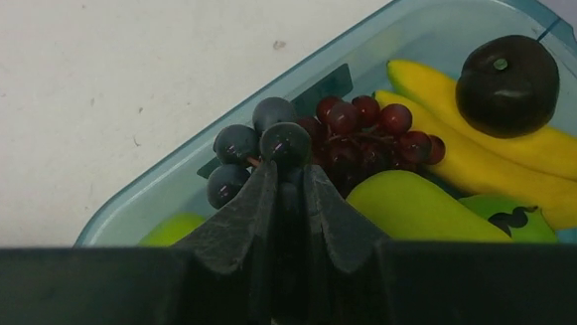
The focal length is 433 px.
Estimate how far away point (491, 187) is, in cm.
28.5
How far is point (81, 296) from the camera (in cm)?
3.0
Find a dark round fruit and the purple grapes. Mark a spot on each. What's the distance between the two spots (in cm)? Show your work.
Dark round fruit: pixel (508, 85), depth ≈ 25.9 cm
Purple grapes: pixel (262, 141), depth ≈ 15.2 cm
Offset across the image ≈ 14.3 cm
Depth offset = 25.9 - 15.2 = 10.7 cm
Straight-line distance = √(offset across the image² + depth offset²) = √(14.3² + 10.7²) = 17.9 cm
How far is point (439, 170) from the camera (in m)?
0.297
